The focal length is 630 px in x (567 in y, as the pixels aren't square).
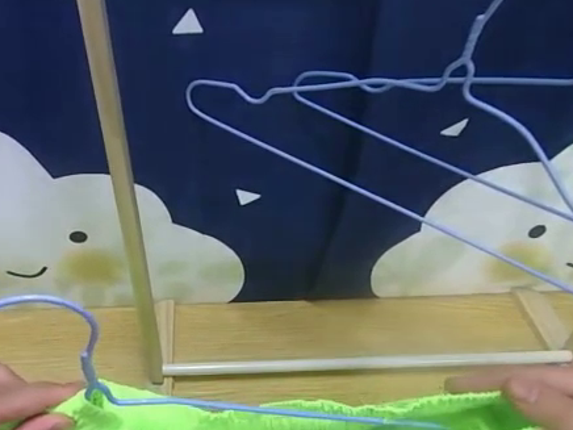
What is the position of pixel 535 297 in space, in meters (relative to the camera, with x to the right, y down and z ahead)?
(0.274, 0.104, 0.759)

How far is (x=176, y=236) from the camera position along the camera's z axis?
25.63 inches

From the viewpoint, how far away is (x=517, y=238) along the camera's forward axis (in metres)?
0.702

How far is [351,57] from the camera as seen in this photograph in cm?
51.9

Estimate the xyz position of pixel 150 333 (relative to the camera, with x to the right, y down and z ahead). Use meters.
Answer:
(-0.124, 0.120, 0.560)

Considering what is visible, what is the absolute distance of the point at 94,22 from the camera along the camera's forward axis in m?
0.349

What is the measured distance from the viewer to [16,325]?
68.4cm

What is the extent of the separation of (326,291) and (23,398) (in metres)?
0.465

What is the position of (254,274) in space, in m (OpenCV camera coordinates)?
(-0.037, 0.073, 0.697)

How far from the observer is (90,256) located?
2.114 feet

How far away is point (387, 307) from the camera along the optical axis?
744 millimetres

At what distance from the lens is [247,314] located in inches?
28.50

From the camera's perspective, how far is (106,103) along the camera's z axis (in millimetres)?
389
